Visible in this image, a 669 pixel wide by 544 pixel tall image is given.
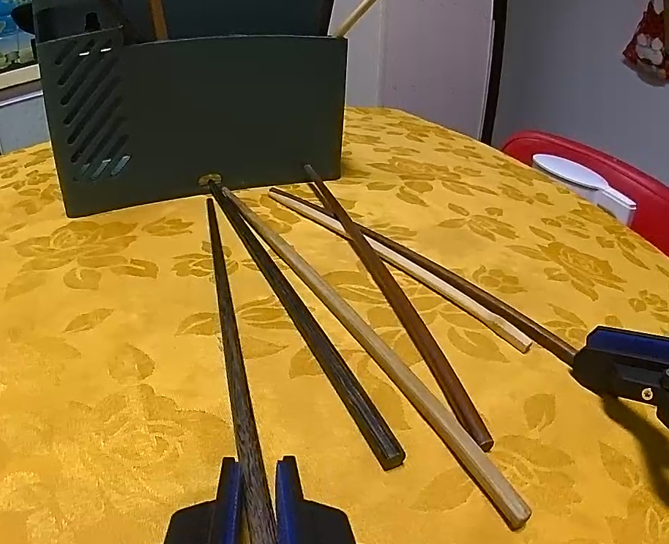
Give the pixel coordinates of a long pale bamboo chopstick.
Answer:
(383, 355)

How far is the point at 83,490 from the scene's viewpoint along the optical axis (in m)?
0.108

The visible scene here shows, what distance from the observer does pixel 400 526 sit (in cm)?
11.3

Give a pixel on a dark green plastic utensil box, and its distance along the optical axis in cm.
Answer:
(210,113), 28.6 cm

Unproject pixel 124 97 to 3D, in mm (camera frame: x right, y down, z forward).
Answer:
(-127, -119, 255)

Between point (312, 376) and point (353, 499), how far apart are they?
53mm

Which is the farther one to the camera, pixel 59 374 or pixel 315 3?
pixel 315 3

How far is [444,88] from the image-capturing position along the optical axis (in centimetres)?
94.7

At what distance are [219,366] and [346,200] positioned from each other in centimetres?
18.5

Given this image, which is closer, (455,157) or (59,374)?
(59,374)

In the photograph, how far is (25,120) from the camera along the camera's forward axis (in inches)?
30.30

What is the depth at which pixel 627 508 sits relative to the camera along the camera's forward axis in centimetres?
12.2

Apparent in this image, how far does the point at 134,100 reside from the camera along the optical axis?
0.259 metres

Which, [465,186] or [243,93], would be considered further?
[465,186]

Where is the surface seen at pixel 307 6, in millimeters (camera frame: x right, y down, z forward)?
(-11, -212, 314)

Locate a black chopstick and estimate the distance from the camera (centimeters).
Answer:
(305, 325), 18.4 centimeters

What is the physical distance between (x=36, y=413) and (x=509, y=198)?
37.7 cm

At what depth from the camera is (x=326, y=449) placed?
135 millimetres

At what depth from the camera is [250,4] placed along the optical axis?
0.971ft

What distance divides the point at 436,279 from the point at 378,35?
77.5 cm
